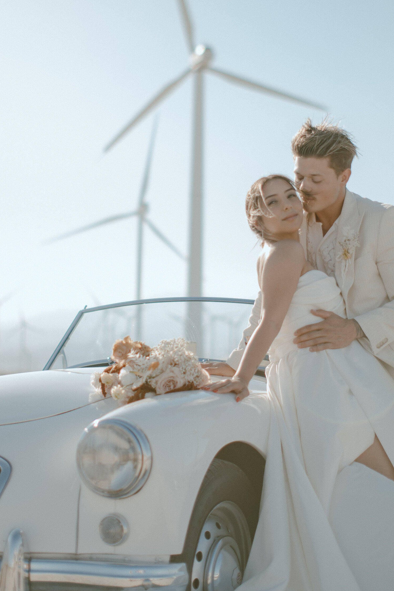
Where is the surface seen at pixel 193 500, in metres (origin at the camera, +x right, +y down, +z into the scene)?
(-0.01, 0.71, 2.30)

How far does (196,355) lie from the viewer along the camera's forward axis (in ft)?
11.3

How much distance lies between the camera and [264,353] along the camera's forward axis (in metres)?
3.01

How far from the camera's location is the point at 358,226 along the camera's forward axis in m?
3.41

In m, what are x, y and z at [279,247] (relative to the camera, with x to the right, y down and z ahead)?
(0.38, -0.22, 3.18)

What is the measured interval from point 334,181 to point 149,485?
6.16ft

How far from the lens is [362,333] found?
3.27m

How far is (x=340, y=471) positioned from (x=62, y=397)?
122 centimetres

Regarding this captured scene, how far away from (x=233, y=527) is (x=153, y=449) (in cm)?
66

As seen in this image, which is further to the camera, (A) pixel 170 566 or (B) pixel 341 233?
(B) pixel 341 233

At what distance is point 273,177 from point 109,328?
5.23 feet

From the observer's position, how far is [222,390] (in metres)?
2.77

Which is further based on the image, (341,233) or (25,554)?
(341,233)

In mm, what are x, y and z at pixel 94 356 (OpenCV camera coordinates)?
(-635, 381, 4165)

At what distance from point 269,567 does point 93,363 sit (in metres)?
1.85

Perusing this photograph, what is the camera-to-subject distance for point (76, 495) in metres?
2.25

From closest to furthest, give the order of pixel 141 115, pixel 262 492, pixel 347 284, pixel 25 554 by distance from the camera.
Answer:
pixel 25 554 → pixel 262 492 → pixel 347 284 → pixel 141 115

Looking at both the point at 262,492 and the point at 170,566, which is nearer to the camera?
the point at 170,566

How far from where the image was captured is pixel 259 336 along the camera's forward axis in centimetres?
306

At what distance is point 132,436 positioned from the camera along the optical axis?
2.26 m

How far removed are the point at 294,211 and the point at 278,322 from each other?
0.53 m

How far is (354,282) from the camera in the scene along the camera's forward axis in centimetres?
341

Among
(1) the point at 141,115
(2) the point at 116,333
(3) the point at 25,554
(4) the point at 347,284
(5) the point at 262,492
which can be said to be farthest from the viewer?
(1) the point at 141,115
